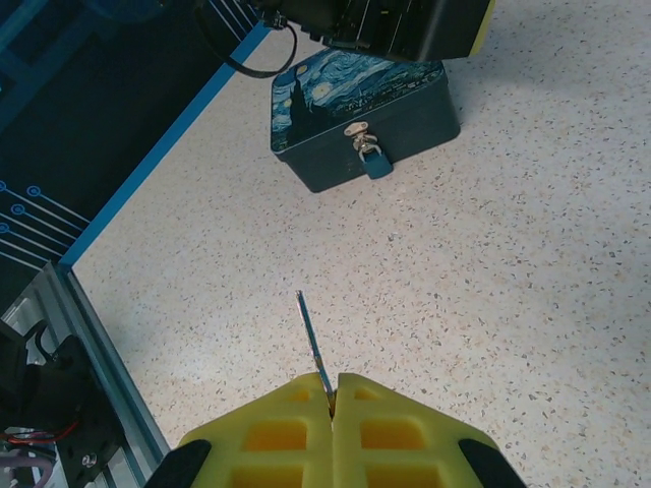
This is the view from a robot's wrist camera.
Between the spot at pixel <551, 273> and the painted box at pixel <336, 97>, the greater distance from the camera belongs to the painted box at pixel <336, 97>.
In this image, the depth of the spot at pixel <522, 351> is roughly 27.1 cm.
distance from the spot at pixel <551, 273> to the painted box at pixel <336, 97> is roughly 24.3 cm
